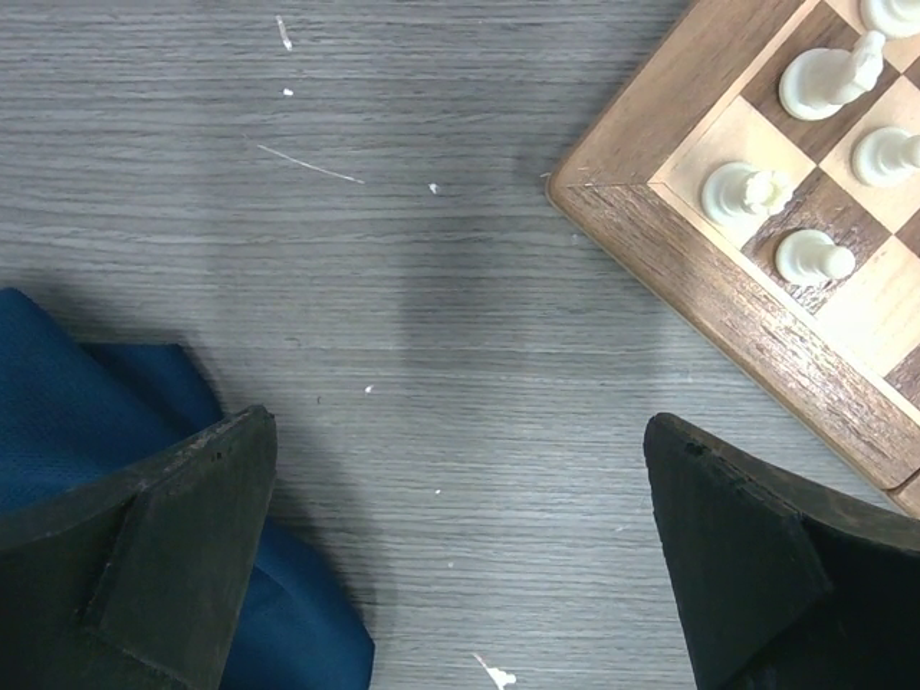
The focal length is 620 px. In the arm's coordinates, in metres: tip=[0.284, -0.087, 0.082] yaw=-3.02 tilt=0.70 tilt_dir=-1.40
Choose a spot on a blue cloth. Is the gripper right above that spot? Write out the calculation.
Blue cloth: pixel (9, 413)
Spot straight below the gripper: (469, 367)
Error right in the picture ≈ -0.132 m
Error up in the picture ≈ -0.005 m
Picture right, in the arm's axes = (cos(yaw), sin(yaw)) = (cos(-3.02), sin(-3.02)) = (-0.993, -0.121)
Picture up, in the arm's axes = (-sin(yaw), cos(yaw)) = (0.121, -0.993)
Move = error right * picture right + error up * picture up = -0.132 * (-0.993, -0.121) + (-0.005) * (0.121, -0.993) = (0.130, 0.021) m
Target = tip + move = (0.284, -0.087) + (0.130, 0.021) = (0.414, -0.066) m
Length of the move = sqrt(0.130^2 + 0.021^2) = 0.132 m
Lined up (within 0.02 m)? 0.132 >= 0.02, so no
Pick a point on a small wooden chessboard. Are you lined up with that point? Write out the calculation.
Small wooden chessboard: pixel (914, 355)
Spot straight below the gripper: (469, 367)
Error right in the picture ≈ 0.131 m
Error up in the picture ≈ 0.010 m
Picture right, in the arm's axes = (cos(yaw), sin(yaw)) = (cos(-3.02), sin(-3.02)) = (-0.993, -0.121)
Picture up, in the arm's axes = (-sin(yaw), cos(yaw)) = (0.121, -0.993)
Move = error right * picture right + error up * picture up = 0.131 * (-0.993, -0.121) + 0.010 * (0.121, -0.993) = (-0.129, -0.026) m
Target = tip + move = (0.284, -0.087) + (-0.129, -0.026) = (0.155, -0.113) m
Length of the move = sqrt((-0.129)^2 + (-0.026)^2) = 0.132 m
Lined up (within 0.02 m)? 0.132 >= 0.02, so no
